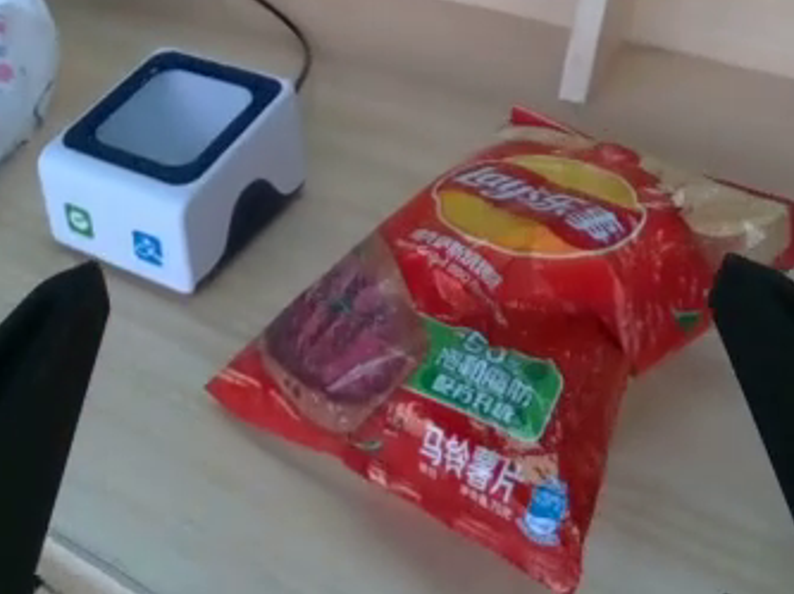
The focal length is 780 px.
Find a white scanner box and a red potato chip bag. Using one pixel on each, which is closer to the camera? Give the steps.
White scanner box: pixel (172, 172), depth ≈ 36.4 cm
Red potato chip bag: pixel (442, 366), depth ≈ 27.6 cm
Depths: 27.6 < 36.4
Closer: red potato chip bag
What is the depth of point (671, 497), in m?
0.288
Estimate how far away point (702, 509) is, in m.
0.284
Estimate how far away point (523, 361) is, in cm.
27.8
